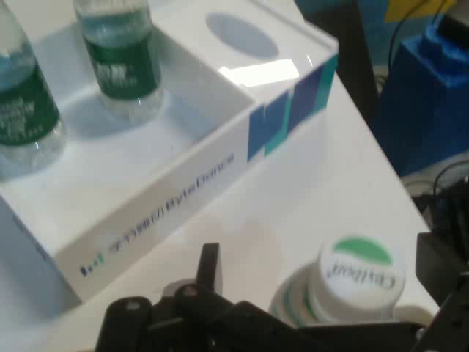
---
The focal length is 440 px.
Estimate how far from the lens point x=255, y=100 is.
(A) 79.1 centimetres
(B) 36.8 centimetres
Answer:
B
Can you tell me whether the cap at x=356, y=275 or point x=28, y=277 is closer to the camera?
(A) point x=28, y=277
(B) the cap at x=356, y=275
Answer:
B
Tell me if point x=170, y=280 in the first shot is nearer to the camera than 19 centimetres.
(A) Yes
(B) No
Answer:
B
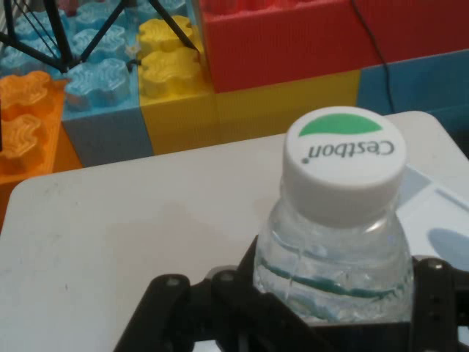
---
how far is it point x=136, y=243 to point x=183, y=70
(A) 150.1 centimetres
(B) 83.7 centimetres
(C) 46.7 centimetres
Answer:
C
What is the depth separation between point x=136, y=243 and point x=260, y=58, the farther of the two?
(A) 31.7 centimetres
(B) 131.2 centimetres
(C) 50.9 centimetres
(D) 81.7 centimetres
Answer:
A
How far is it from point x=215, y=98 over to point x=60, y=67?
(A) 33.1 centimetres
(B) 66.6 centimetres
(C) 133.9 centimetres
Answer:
A
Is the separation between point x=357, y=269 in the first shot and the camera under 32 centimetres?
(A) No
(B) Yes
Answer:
B
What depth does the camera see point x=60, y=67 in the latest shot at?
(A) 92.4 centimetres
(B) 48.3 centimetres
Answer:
A
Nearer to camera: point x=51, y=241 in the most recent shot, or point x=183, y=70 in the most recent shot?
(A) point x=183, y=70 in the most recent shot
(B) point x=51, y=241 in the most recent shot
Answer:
B
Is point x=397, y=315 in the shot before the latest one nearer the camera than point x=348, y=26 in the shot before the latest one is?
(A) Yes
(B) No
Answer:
A
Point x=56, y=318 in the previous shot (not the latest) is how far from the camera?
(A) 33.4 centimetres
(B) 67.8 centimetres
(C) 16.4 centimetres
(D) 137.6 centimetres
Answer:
A
